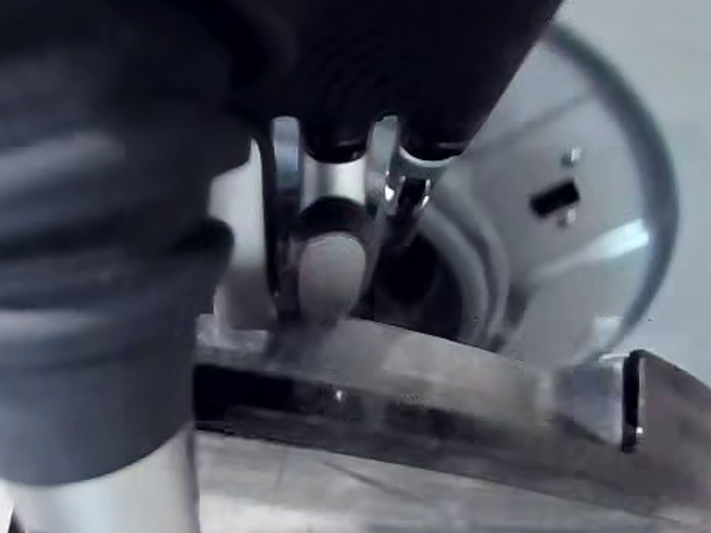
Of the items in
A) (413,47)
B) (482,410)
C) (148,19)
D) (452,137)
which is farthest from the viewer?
(482,410)

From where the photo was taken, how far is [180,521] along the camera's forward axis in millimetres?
72

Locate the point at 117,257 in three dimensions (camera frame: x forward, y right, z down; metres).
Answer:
(0.052, -0.027, -0.001)

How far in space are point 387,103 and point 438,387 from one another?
0.263 feet

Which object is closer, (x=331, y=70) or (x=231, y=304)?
(x=331, y=70)

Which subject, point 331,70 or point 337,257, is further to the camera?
point 337,257

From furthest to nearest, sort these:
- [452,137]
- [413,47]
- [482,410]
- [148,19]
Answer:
[482,410], [452,137], [413,47], [148,19]

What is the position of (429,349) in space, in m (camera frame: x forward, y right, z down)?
(0.130, 0.020, 0.023)

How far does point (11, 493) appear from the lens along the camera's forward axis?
0.058 m

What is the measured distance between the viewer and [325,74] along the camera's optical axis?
0.238 ft

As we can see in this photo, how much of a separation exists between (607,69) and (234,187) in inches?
6.25

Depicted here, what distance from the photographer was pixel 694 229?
0.800 feet

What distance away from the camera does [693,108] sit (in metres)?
0.188

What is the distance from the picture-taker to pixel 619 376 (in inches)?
7.35

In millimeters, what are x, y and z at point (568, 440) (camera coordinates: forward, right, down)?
(166, 73, 61)

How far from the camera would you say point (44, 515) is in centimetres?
6.1

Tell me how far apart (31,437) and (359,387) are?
81 mm

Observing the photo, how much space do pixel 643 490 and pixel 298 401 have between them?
150mm

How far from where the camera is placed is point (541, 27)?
2.94 inches

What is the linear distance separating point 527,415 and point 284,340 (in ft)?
0.290

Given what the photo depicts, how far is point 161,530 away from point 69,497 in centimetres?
1.7

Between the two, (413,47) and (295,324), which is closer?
(413,47)

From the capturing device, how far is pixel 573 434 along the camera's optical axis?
16.7 cm
